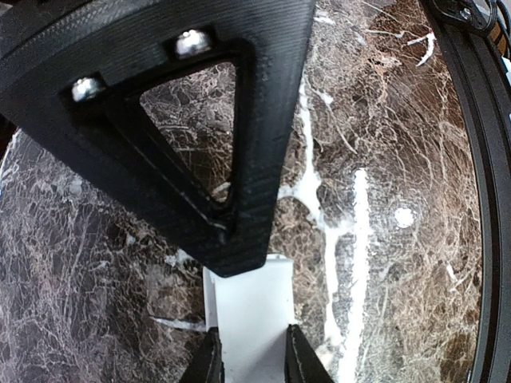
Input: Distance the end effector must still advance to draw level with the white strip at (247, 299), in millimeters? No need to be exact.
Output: Approximately 12 millimetres
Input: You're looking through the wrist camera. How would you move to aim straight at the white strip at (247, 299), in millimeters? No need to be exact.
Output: 3 millimetres to the left and 9 millimetres up
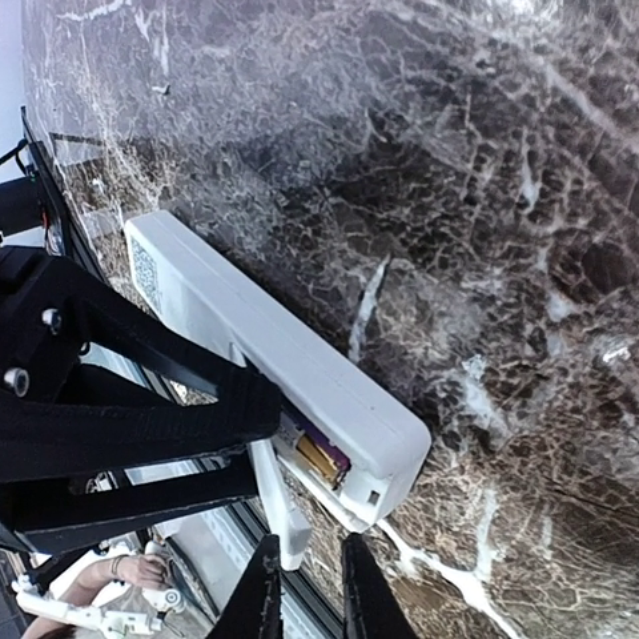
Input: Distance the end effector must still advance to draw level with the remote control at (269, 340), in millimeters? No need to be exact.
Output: Approximately 49 millimetres
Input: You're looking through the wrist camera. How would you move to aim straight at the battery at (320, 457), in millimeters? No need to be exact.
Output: 2 millimetres to the right and 5 millimetres up
